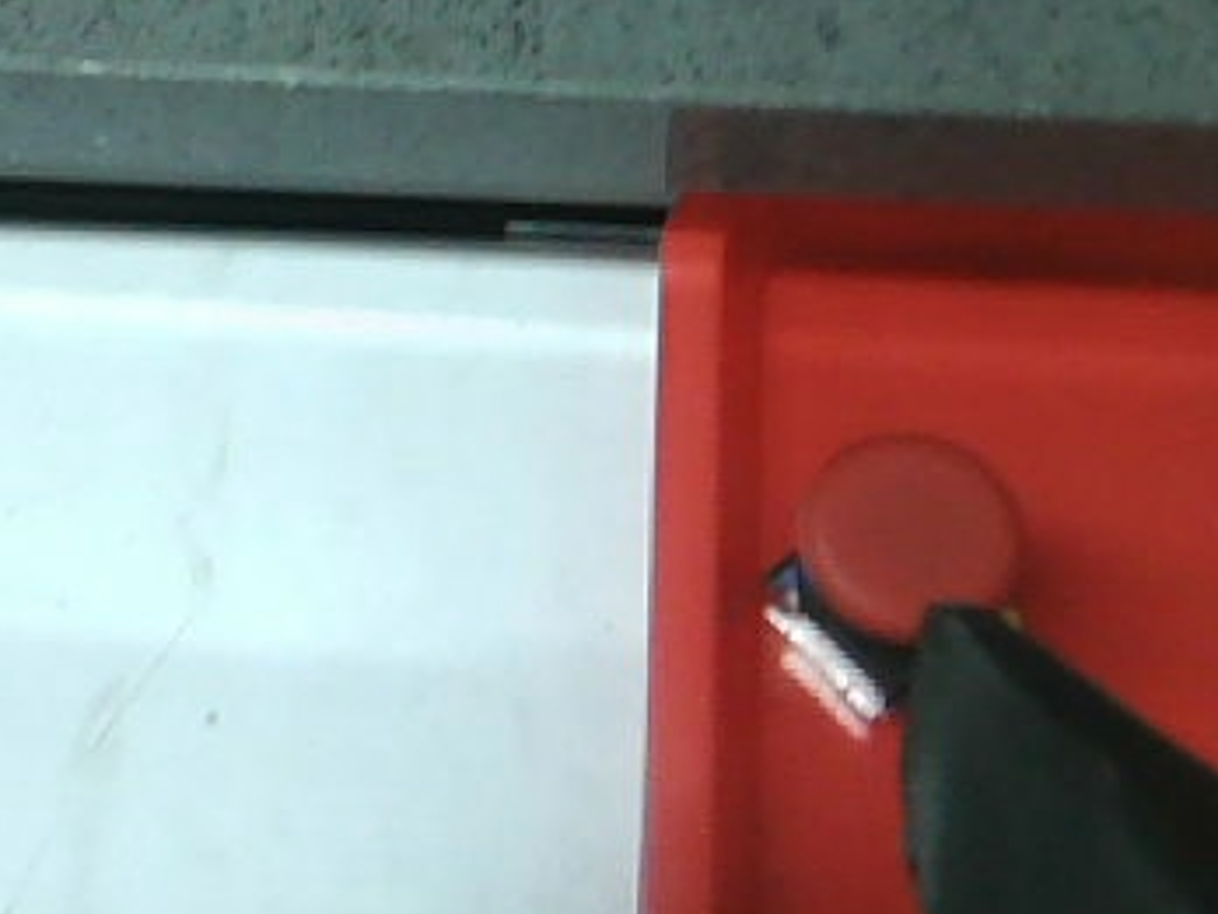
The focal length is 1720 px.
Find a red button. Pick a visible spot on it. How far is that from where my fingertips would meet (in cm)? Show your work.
Where the fingertips would meet: pixel (424, 766), depth ≈ 11.7 cm
Red button: pixel (908, 527), depth ≈ 29.9 cm
Ahead = object depth − fingertip depth = 29.9 − 11.7 = 18.2 cm
Right of the fingertips ≈ 8.8 cm
Down from the fingertips ≈ 0.8 cm
Distance = √(ahead² + right² + down²) = √(18.2² + 8.8² + 0.8²) = 20.2 cm
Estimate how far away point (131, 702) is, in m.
0.383
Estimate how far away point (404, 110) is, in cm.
33.4
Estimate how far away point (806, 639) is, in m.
0.363
